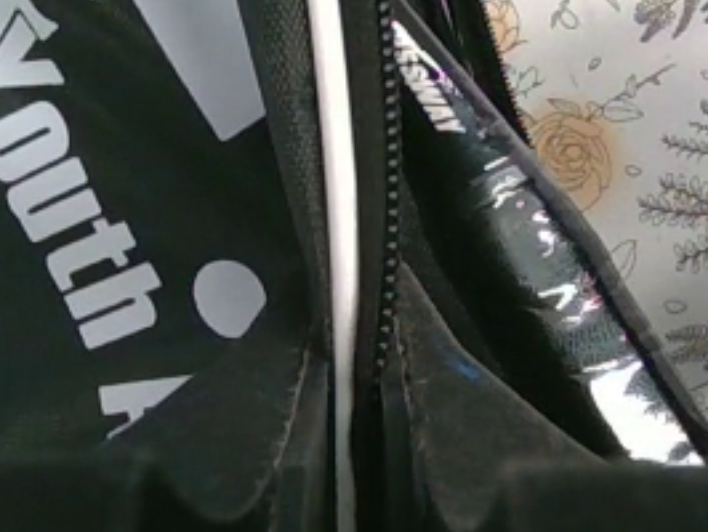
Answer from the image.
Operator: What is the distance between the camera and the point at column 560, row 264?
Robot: 17.8 centimetres
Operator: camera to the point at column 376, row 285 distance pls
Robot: 11.6 centimetres
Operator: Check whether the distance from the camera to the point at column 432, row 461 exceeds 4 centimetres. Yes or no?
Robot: yes
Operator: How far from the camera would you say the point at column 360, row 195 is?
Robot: 11.7 centimetres
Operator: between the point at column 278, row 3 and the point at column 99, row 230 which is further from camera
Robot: the point at column 99, row 230
